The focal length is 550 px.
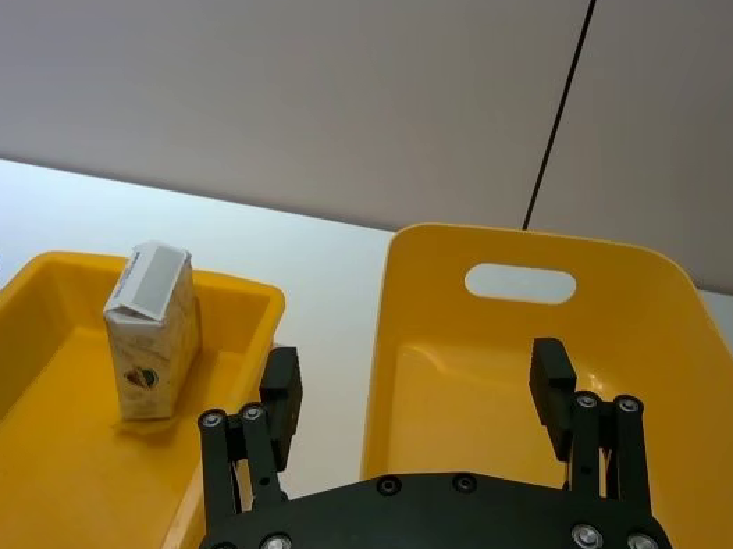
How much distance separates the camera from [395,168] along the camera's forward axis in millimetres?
524

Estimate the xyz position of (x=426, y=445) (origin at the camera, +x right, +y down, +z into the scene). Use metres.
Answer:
(0.042, 0.120, 0.381)

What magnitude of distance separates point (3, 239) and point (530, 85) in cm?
47.9

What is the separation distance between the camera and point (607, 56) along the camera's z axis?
0.412 meters

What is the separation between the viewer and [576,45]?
413 mm

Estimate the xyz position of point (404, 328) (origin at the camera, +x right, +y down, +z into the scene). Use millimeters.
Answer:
(30, 43, 429)

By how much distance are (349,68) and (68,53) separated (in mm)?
262

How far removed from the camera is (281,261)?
510mm

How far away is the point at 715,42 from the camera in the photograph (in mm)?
387

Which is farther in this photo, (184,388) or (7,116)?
(7,116)

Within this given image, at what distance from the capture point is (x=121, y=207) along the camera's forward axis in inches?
21.61

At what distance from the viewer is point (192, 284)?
36.6 centimetres

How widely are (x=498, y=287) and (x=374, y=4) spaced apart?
25.8 centimetres

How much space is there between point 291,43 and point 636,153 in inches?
12.19

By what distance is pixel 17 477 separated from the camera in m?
0.340

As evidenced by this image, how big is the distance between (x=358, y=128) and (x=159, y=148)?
20.8cm

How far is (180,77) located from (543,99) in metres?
0.322

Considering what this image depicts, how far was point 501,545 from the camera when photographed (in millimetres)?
102

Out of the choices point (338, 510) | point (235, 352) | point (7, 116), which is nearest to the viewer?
point (338, 510)

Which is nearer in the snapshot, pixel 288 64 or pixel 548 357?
pixel 548 357

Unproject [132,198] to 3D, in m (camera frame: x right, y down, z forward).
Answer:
(-0.235, -0.077, 0.561)

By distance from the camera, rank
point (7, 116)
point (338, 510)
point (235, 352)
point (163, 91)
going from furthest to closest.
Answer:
point (7, 116) → point (163, 91) → point (235, 352) → point (338, 510)

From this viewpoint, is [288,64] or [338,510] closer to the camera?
[338,510]
